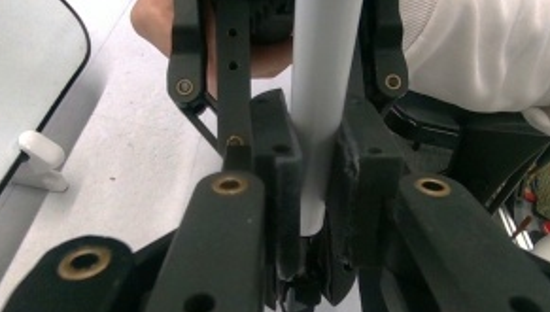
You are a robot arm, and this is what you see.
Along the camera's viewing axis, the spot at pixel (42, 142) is 208 millimeters out.
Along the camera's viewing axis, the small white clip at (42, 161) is 207 millimeters out.
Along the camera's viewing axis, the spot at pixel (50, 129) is 259 millimeters out.
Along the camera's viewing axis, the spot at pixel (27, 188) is 227 millimeters out.
